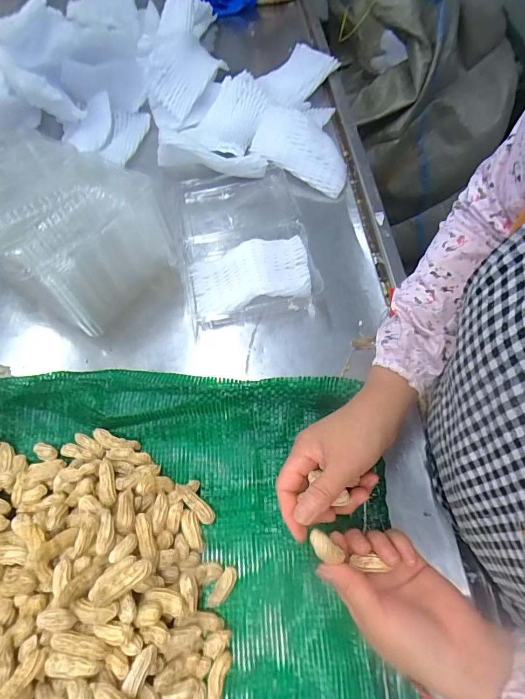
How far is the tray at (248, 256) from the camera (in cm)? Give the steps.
Edges: (235, 180), (257, 320)
Physical span ≈ 19.6 cm
Span in the image = √((257 − 235)² + (320 − 180)²) = 142 px
Focal length ≈ 390 px
Distance from the camera = focal length × physical span / span in the image = 390 × 19.6 / 142 = 53.8 cm
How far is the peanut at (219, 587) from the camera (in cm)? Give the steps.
Edges: (233, 567), (210, 608)
Physical span ≈ 4.4 cm
Span in the image = √((233 − 210)² + (608 − 567)²) = 47 px
Distance from the camera = focal length × physical span / span in the image = 390 × 4.4 / 47 = 36.5 cm
